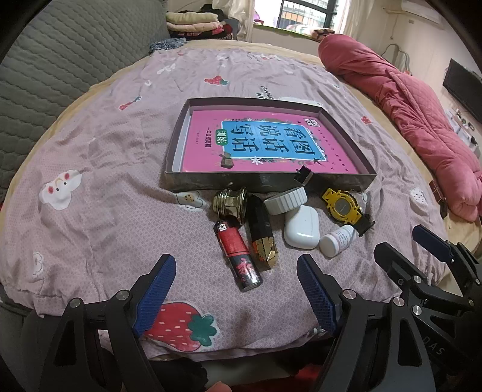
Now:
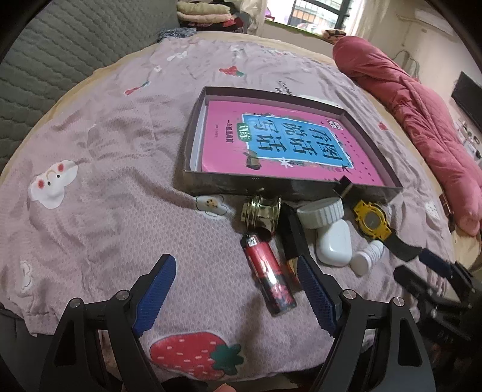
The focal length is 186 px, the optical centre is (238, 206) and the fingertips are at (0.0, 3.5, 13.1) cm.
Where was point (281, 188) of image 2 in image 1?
[250, 182]
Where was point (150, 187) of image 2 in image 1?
[141, 187]
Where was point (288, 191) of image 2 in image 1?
[257, 184]
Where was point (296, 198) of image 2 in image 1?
[265, 190]
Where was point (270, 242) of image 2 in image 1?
[239, 228]
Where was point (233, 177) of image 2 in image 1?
[206, 175]
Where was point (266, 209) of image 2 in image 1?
[231, 198]
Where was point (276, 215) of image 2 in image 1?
[239, 203]
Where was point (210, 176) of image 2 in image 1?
[186, 175]
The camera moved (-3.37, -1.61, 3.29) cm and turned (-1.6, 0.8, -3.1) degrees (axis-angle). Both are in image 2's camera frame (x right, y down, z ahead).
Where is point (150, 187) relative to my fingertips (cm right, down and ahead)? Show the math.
In image 1: (141, 187)
Lens distortion: too large to triangulate
Estimated depth ≈ 17.4 cm
Right of the camera ≈ -8.9 cm
Down from the camera ≈ -2.0 cm
From the fingertips = (right, down, depth) − fingertips = (-8.9, -2.0, 17.4) − (0.0, 3.5, 13.1) = (-8.9, -5.5, 4.3) cm
Would the fingertips close on that exact spot? no
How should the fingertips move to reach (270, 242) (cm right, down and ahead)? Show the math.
In image 1: (239, 228)
Lens distortion: small
With the camera's turn undone = (239, 228) rotated by (1.6, -0.8, 3.1) degrees = (235, 223)
Disparity in x = 235 − 270 = -35 px
Pixels from centre = 235 − 238 = -3 px
Depth = (focal length × move right − pixels from centre × move ahead) / disparity = (186 × (-3.37) − (-3) × 3.29) / (-35) = (-626.82 − (-9.87)) / (-35) = -616.95 / (-35) = 17.6 cm
Right of the camera = (x − centre x) × depth / focal length = (270 − 238) × 17.6 / 186 = 3.0 cm
Down from the camera = (y − centre y) × depth / focal length = (242 − 206) × 17.6 / 186 = 3.4 cm
From the fingertips = (right, down, depth) − fingertips = (3.0, 3.4, 17.6) − (0.0, 3.5, 13.1) = (3.0, -0.1, 4.5) cm
Would the fingertips close on that exact spot? no
